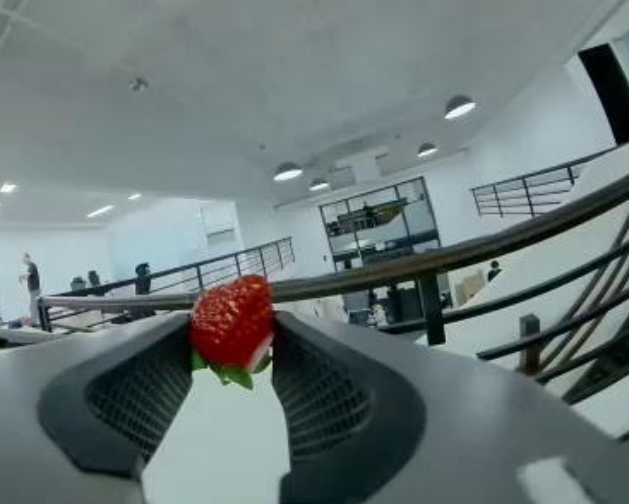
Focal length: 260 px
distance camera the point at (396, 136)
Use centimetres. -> 622 cm
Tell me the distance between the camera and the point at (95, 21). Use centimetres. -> 122 cm
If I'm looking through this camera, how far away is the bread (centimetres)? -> I'd need a view that shows the bread, and this one doesn't.
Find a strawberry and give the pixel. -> (235, 321)
